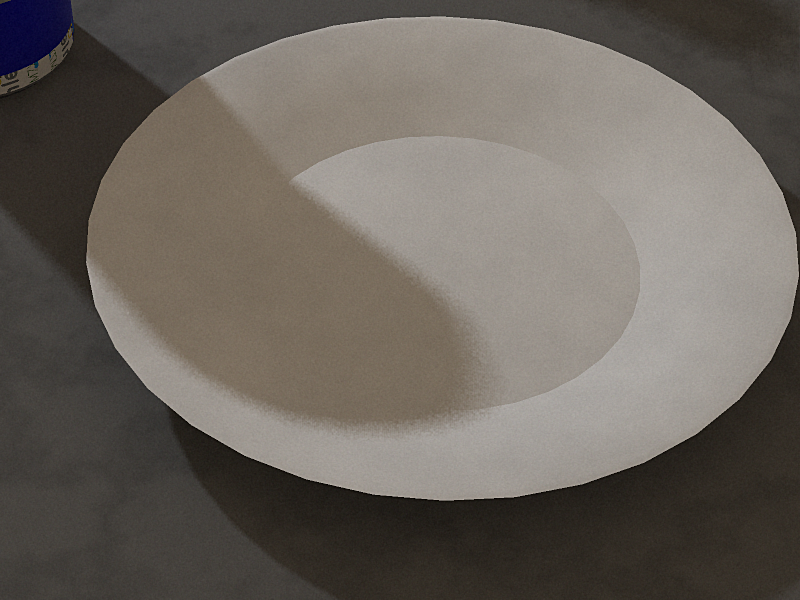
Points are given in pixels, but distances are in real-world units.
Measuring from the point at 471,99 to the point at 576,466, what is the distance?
18.1 cm

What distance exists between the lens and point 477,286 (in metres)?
0.625

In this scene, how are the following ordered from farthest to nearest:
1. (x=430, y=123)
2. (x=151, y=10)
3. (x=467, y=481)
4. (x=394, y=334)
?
(x=151, y=10) → (x=430, y=123) → (x=394, y=334) → (x=467, y=481)

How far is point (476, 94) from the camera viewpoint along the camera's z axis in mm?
687

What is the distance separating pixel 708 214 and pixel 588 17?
0.131 metres

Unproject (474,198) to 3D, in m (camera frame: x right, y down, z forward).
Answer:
(0.025, -0.035, 0.656)

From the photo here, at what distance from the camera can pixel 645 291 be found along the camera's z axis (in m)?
0.623

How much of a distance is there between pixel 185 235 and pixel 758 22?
249 mm

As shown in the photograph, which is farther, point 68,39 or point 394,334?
point 68,39

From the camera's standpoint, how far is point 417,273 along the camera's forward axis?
0.629 m

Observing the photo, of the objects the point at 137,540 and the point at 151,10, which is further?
the point at 151,10

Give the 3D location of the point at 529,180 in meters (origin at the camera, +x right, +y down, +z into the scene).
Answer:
(0.045, -0.041, 0.663)

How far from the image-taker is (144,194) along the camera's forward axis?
0.636 m

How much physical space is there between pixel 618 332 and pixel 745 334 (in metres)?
0.041

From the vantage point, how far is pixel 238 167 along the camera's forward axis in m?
0.658

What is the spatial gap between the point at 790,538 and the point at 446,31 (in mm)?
239

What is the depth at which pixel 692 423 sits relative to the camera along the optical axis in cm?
56.2

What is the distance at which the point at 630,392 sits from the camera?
58.3 centimetres

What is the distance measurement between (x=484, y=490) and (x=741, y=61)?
0.250m

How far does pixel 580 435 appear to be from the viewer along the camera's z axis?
1.859 ft

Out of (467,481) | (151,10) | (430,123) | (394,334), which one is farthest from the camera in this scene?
(151,10)

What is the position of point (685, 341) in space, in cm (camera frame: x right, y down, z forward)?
(8.9, 1.3, 59.8)
